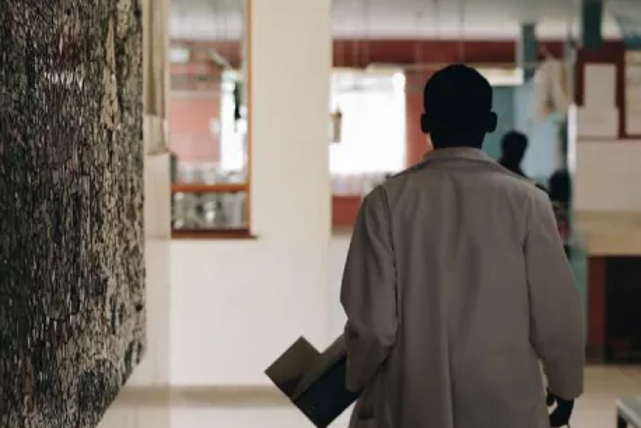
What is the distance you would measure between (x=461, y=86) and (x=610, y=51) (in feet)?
18.9

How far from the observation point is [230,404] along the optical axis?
6.07m

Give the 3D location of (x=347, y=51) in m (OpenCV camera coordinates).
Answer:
(0.35, -2.12, 14.47)

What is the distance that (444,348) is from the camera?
2.23m

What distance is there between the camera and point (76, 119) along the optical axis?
1.99 meters

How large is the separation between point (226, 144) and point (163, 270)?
2979mm

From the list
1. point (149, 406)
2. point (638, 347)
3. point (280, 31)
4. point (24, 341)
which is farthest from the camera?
point (638, 347)

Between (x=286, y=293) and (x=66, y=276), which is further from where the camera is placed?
(x=286, y=293)

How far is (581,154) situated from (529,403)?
223 inches

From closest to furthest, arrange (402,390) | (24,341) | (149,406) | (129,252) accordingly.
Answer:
(24,341), (402,390), (129,252), (149,406)

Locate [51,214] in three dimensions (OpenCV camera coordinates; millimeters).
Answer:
(-426, 1, 1750)

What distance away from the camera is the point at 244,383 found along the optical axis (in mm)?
6206

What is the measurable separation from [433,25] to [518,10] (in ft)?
6.63

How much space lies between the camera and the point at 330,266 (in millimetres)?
6327

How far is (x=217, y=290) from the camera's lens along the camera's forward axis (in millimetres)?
6174

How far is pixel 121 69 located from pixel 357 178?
41.4 ft

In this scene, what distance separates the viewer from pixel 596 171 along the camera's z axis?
25.3ft

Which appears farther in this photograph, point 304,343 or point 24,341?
point 304,343

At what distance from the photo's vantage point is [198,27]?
469 inches

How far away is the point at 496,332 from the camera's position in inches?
87.7

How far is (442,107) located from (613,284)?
5.56 m

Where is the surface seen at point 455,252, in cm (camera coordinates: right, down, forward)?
(27, 8, 225)

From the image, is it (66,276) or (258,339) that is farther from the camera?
(258,339)
